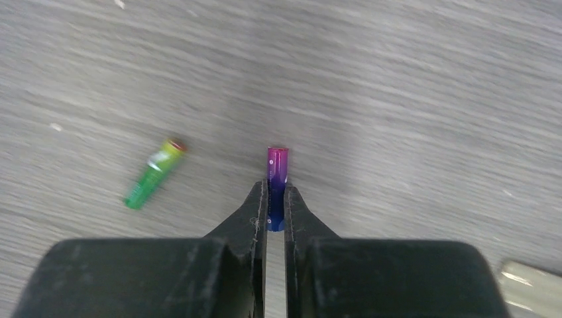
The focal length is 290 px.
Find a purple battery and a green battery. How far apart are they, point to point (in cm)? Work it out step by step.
Purple battery: at (277, 167), depth ≈ 14.2 cm
Green battery: at (154, 173), depth ≈ 14.4 cm
Offset in the image plane ≈ 6.2 cm
Depth offset = 14.4 - 14.2 = 0.2 cm
Total distance = √(offset in the image plane² + depth offset²) = √(6.2² + 0.2²) = 6.2 cm
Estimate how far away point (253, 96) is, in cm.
14.5
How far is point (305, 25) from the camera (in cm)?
13.8
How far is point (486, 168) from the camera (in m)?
0.15
